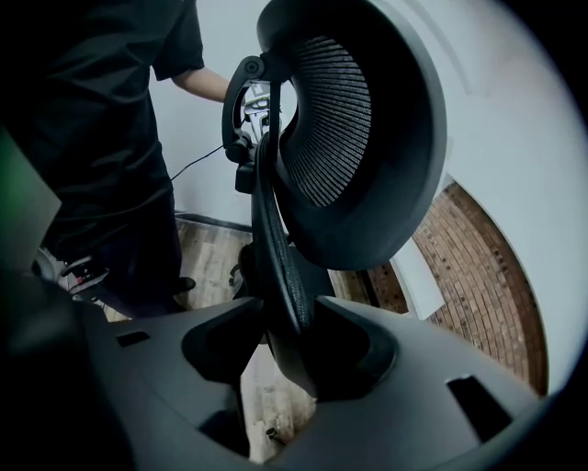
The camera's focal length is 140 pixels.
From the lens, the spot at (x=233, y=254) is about 112.7 cm away.
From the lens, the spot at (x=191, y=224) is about 111.4 cm away.
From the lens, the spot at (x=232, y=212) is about 116.0 cm away.
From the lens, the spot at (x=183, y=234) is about 102.7 cm away.
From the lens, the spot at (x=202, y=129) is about 72.0 cm away.
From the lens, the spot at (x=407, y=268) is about 73.2 cm away.
